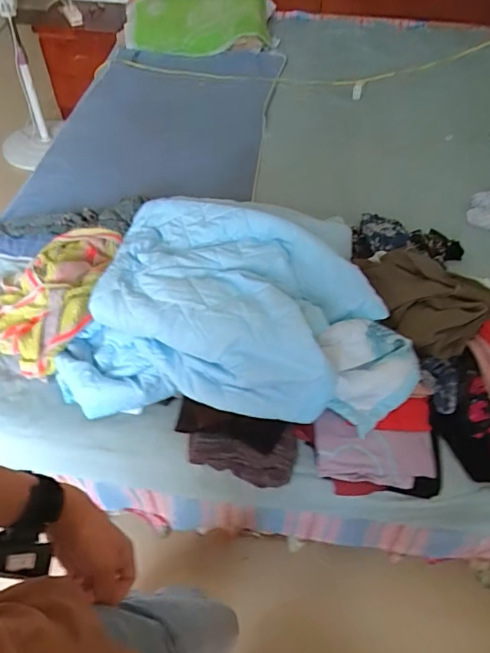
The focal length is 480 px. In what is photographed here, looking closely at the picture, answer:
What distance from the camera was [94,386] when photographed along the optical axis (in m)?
0.924

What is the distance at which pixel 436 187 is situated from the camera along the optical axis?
1732 millimetres

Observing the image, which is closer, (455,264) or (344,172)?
(455,264)

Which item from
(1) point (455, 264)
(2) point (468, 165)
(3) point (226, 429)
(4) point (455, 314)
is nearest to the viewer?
(3) point (226, 429)

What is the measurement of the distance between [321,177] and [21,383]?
1347mm

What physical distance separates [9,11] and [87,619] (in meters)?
2.377

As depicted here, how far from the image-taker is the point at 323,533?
3.422 ft

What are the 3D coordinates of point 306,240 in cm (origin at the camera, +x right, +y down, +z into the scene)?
(12.2, -16.9, 94.0)

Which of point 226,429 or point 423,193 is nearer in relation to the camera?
point 226,429

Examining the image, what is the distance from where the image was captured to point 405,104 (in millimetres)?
1766

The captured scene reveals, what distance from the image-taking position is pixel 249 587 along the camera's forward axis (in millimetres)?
1315

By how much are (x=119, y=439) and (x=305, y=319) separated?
0.442 meters

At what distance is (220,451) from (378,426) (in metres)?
0.302

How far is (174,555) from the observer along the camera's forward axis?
4.359 feet

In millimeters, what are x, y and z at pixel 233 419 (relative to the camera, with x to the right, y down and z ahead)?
(-21, 174, 886)

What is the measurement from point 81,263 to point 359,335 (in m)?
0.683

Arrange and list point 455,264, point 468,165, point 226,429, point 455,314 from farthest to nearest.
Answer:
point 468,165
point 455,264
point 455,314
point 226,429

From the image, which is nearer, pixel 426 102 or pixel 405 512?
pixel 405 512

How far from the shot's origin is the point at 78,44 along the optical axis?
2253 millimetres

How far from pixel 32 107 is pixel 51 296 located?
5.920ft

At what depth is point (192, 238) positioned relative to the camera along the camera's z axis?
0.983 meters

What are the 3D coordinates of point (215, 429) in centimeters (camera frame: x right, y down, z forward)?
(-5.6, 19.6, 90.4)

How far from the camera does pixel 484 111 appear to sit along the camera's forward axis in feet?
5.346
